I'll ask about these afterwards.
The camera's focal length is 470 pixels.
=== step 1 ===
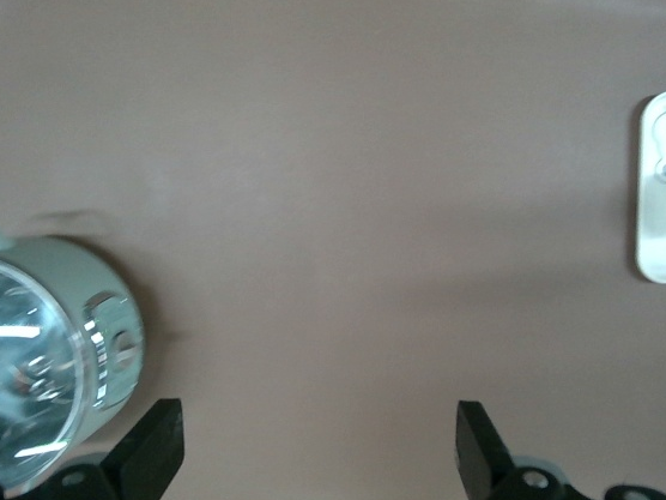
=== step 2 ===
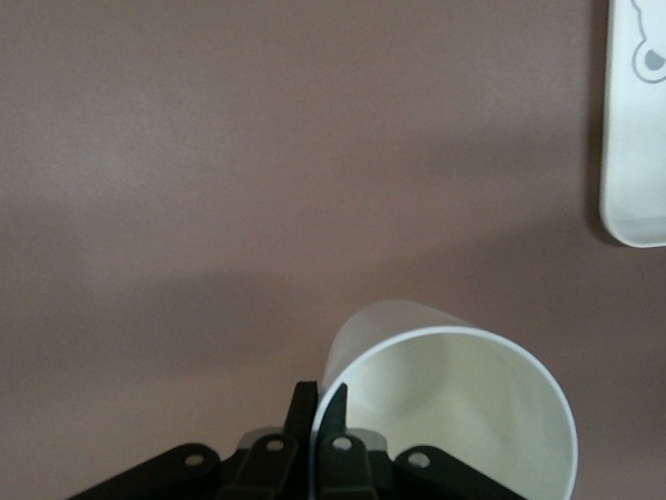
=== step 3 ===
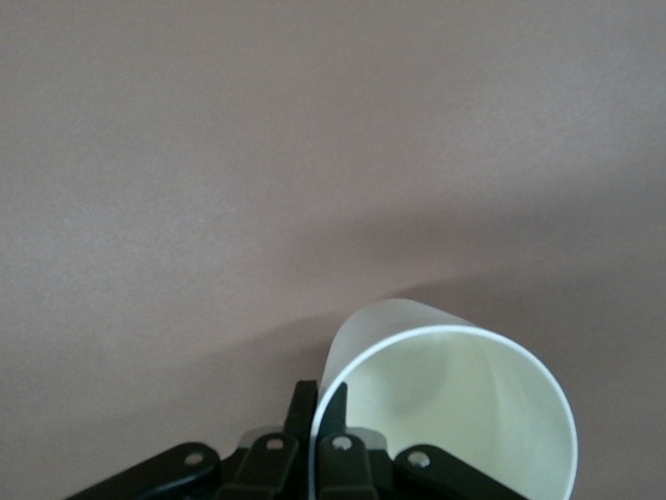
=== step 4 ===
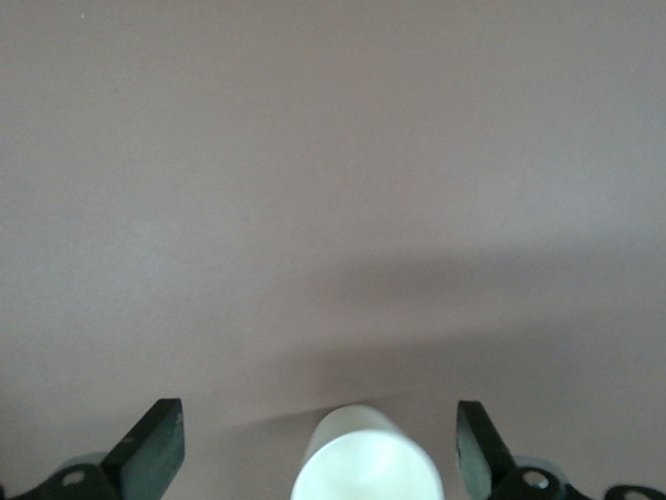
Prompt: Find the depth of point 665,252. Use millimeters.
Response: 338 mm

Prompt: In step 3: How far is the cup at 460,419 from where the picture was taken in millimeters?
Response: 191 mm

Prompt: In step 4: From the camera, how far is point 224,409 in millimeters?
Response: 313 mm

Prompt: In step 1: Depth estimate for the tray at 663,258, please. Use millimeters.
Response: 536 mm

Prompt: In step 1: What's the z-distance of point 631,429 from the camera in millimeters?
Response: 559 mm

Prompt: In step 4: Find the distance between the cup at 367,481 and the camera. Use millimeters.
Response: 312 mm

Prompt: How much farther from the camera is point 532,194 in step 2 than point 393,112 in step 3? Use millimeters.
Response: 85 mm

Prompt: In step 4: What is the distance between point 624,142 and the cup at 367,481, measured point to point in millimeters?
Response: 309 mm

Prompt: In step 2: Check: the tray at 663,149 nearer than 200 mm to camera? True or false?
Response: false

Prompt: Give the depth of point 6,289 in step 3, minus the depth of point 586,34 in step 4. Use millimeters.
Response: -95 mm

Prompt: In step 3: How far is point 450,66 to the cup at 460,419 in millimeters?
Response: 181 mm

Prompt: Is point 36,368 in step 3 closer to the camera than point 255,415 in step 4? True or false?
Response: true

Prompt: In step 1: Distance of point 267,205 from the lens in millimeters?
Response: 559 mm

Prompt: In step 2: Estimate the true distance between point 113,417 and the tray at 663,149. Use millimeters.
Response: 463 mm

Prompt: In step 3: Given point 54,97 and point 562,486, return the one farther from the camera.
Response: point 54,97

